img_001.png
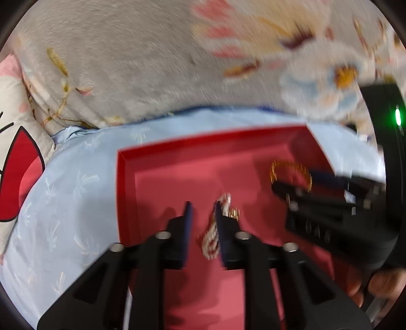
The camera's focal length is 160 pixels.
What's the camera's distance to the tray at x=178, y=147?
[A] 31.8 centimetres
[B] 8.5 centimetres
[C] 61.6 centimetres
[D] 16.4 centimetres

D

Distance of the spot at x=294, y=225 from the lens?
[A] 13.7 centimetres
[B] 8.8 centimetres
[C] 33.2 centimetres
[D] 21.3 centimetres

B

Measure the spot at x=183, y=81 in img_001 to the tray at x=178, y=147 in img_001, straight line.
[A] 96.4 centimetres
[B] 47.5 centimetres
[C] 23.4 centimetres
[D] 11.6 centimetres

D

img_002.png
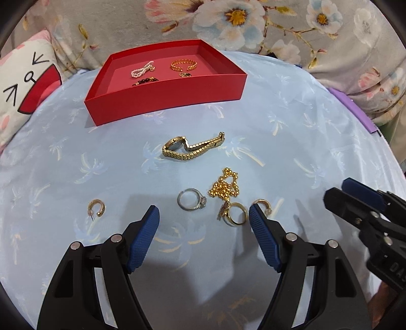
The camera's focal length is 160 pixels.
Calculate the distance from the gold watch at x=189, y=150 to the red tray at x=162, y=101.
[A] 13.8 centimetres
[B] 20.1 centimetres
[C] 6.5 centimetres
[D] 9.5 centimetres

D

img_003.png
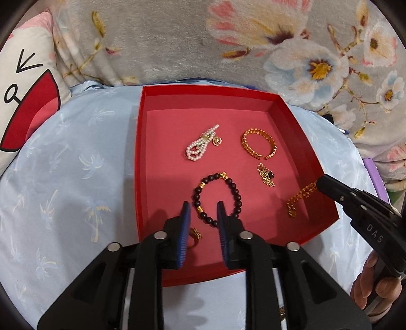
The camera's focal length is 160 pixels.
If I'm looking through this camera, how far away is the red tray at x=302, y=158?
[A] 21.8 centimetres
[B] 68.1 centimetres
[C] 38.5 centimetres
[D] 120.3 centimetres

A

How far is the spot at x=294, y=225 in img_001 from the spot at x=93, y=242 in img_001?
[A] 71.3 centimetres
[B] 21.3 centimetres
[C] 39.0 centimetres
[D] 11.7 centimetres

B

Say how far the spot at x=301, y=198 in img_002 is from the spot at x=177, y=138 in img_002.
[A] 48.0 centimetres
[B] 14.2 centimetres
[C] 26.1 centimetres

B

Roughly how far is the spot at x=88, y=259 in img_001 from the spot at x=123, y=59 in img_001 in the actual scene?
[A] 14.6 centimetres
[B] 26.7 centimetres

B

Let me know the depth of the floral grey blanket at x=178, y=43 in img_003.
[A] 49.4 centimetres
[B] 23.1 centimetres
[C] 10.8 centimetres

B

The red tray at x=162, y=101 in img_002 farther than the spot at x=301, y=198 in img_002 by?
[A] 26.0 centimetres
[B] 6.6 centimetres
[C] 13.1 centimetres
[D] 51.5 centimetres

B

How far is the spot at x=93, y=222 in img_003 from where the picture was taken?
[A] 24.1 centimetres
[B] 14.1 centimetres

B

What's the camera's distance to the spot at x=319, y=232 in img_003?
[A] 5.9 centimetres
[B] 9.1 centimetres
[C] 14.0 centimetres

C

